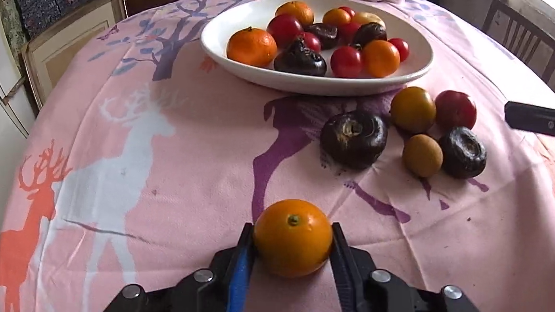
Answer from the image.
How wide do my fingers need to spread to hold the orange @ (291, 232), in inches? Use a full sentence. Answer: To grasp the orange @ (291, 232), the gripper must open about 1.4 inches.
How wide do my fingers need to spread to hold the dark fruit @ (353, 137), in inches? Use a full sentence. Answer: To grasp the dark fruit @ (353, 137), the gripper must open about 1.7 inches.
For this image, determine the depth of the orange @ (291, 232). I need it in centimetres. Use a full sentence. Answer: The orange @ (291, 232) is at a depth of 9.8 centimetres.
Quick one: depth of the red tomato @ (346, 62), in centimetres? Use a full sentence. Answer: The camera is separated from the red tomato @ (346, 62) by 18.8 centimetres.
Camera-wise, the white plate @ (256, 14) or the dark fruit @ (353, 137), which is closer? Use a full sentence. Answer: Comparing how far the white plate @ (256, 14) and the dark fruit @ (353, 137) are from the camera, the nearer is the dark fruit.
